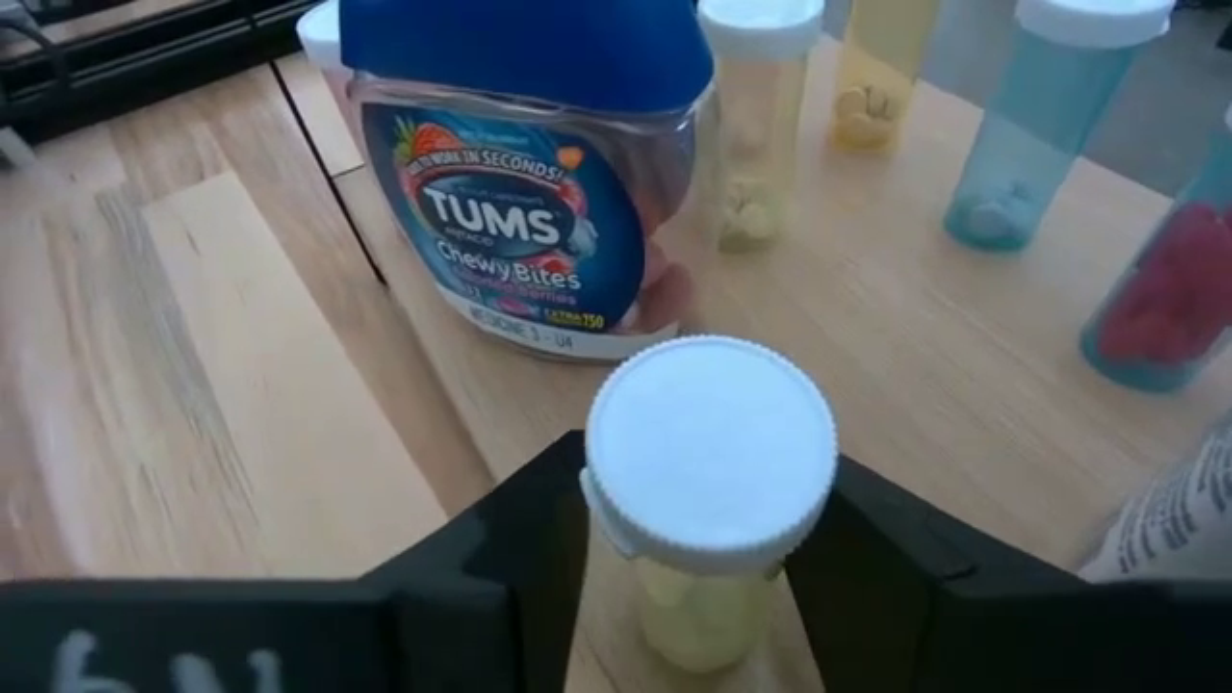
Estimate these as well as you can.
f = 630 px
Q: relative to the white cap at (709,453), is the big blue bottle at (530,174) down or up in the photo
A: up
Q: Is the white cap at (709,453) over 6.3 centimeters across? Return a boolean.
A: false
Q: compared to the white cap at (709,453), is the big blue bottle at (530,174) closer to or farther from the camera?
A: farther
